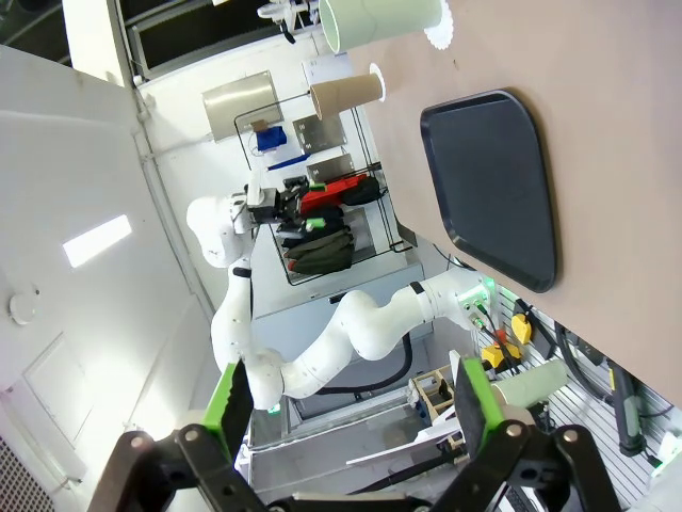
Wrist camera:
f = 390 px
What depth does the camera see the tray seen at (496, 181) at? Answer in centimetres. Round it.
55 cm
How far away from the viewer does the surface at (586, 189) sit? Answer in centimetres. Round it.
35 cm
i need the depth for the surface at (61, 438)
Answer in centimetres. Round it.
180 cm
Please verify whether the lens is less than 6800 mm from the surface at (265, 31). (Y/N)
Y
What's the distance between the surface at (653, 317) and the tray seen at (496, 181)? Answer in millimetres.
326 mm
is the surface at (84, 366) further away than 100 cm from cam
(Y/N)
Y
